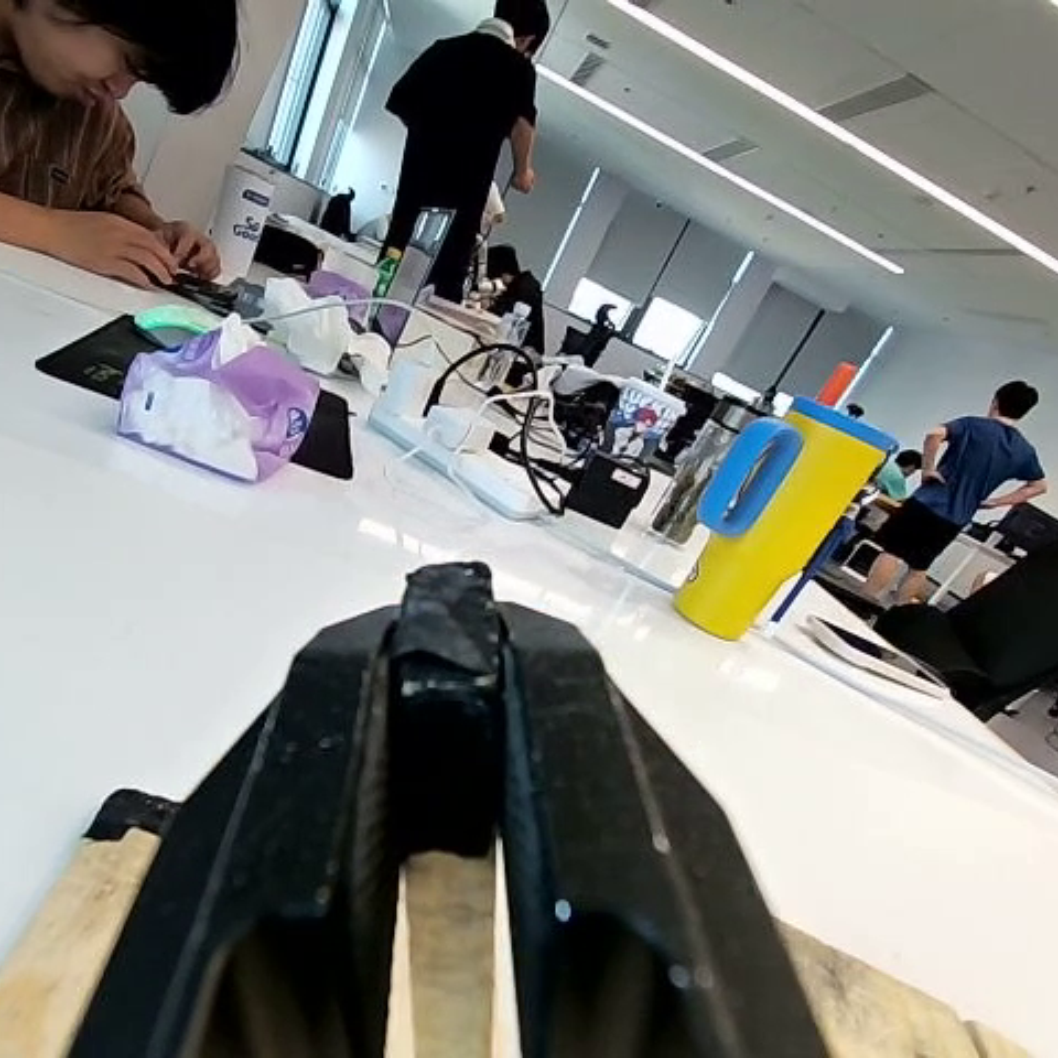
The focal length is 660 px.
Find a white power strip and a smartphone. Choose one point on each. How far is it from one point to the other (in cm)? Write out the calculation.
White power strip: at (499, 483), depth ≈ 65.5 cm
Smartphone: at (856, 649), depth ≈ 71.2 cm
Gap in the image plane ≈ 42.0 cm
Depth gap = 71.2 − 65.5 = 5.7 cm
Total distance = √(gap in the image plane² + depth gap²) = √(42.0² + 5.7²) = 42.4 cm
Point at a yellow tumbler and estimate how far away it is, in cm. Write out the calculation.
Position in the image: (792, 472)
Opposite edges: (684, 616), (839, 412)
Apparent span = √((839 − 684)² + (616 − 412)²) = 256 px
True span ≈ 20.4 cm
Depth = focal length × true span ÷ apparent span = 660 × 20.4 ÷ 256 = 52.6 cm
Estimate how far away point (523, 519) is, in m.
0.66
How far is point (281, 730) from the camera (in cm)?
6.6
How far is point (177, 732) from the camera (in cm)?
24.1
